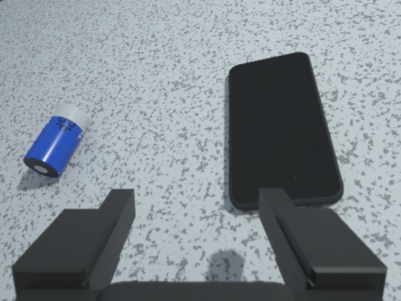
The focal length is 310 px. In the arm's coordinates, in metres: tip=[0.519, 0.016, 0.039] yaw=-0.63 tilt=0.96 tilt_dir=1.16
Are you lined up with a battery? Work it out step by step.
Battery: pixel (57, 141)
Spot straight below the gripper: (219, 237)
Error right in the picture ≈ -0.131 m
Error up in the picture ≈ 0.090 m
Picture right, in the arm's axes = (cos(yaw), sin(yaw)) = (cos(-0.63), sin(-0.63)) = (0.808, -0.589)
Picture up, in the arm's axes = (-sin(yaw), cos(yaw)) = (0.589, 0.808)
Move = error right × picture right + error up × picture up = -0.131 × (0.808, -0.589) + 0.090 × (0.589, 0.808) = (-0.053, 0.150) m
New position = tip + move = (0.519, 0.016) + (-0.053, 0.150) = (0.466, 0.166) m
Distance to move = √((-0.053)² + 0.150²) = 0.159 m
Lined up (within 0.02 m)? 0.159 ≥ 0.02, so no
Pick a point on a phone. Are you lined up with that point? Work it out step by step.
Phone: pixel (279, 134)
Spot straight below the gripper: (219, 237)
Error right in the picture ≈ 0.049 m
Error up in the picture ≈ 0.067 m
Picture right, in the arm's axes = (cos(yaw), sin(yaw)) = (cos(-0.63), sin(-0.63)) = (0.808, -0.589)
Picture up, in the arm's axes = (-sin(yaw), cos(yaw)) = (0.589, 0.808)
Move = error right × picture right + error up × picture up = 0.049 × (0.808, -0.589) + 0.067 × (0.589, 0.808) = (0.079, 0.025) m
New position = tip + move = (0.519, 0.016) + (0.079, 0.025) = (0.598, 0.041) m
Distance to move = √(0.079² + 0.025²) = 0.083 m
Lined up (within 0.02 m)? 0.083 ≥ 0.02, so no
